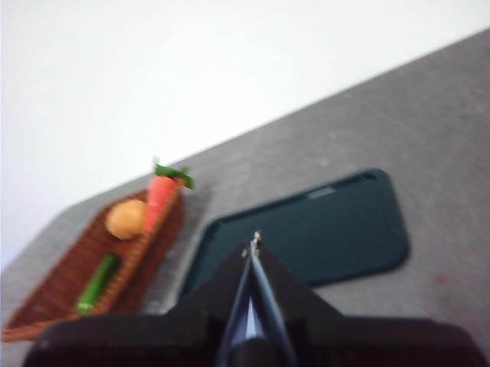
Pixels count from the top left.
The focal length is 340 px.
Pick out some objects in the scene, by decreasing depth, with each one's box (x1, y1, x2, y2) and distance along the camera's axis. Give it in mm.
1. orange carrot: [143, 176, 177, 233]; 553 mm
2. green cucumber: [76, 252, 119, 313]; 506 mm
3. brown wooden tray: [2, 179, 184, 342]; 499 mm
4. dark green tray: [181, 169, 409, 296]; 376 mm

